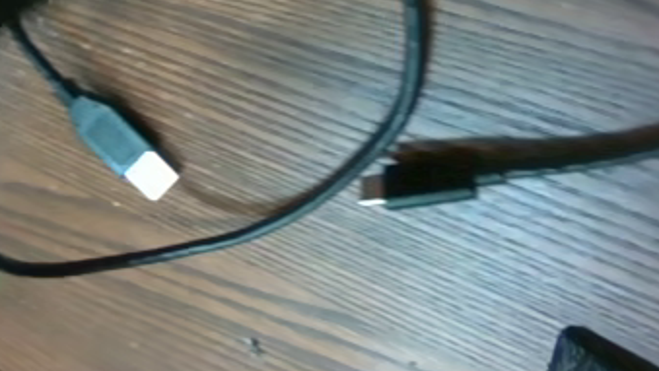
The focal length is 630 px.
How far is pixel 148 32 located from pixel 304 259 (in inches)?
3.40

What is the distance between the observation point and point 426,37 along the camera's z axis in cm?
14.8

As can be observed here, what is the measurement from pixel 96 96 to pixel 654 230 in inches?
6.36

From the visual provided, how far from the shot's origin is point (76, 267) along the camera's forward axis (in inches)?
10.52

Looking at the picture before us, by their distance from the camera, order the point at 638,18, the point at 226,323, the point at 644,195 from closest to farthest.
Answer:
1. the point at 638,18
2. the point at 644,195
3. the point at 226,323

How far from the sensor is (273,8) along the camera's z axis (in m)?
0.159

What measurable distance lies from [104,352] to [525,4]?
0.251 metres

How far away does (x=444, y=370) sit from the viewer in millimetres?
208

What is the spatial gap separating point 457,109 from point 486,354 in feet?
0.264

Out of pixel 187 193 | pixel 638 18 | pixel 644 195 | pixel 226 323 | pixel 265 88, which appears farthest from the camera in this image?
pixel 226 323

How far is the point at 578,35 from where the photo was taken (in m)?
0.136

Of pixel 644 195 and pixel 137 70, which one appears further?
pixel 137 70

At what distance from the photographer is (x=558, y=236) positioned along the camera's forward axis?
16.5cm

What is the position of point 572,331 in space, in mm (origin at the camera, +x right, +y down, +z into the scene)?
(34, 21, 99)

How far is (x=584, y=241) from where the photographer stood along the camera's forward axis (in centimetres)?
16.3

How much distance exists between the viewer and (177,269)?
23.7cm

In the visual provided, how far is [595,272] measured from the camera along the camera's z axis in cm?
16.7

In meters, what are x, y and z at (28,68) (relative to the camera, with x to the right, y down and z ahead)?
(-0.108, -0.041, 0.211)

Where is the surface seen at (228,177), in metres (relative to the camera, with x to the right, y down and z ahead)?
(-0.033, -0.003, 0.200)

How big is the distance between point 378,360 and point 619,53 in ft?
0.415

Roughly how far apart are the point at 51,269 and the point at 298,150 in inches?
6.13

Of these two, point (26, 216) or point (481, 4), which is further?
point (26, 216)

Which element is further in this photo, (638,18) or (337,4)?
(337,4)
